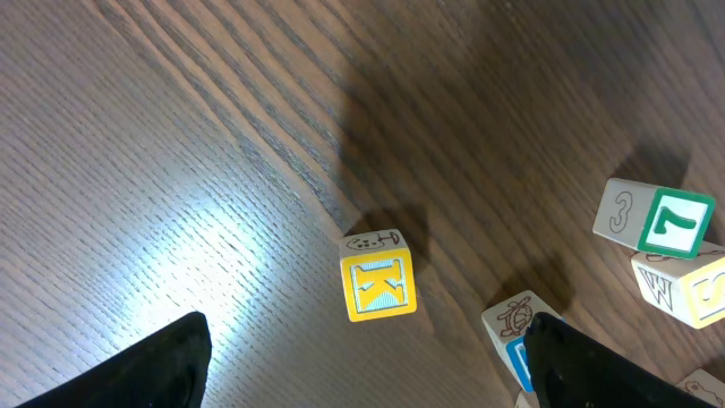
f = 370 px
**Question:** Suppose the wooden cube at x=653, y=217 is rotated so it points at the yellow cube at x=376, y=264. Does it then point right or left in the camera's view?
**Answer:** left

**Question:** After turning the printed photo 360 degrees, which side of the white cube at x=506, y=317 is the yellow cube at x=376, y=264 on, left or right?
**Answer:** left

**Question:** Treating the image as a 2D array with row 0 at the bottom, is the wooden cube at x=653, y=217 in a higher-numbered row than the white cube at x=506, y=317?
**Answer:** yes

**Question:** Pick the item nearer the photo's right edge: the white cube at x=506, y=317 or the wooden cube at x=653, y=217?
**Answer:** the wooden cube

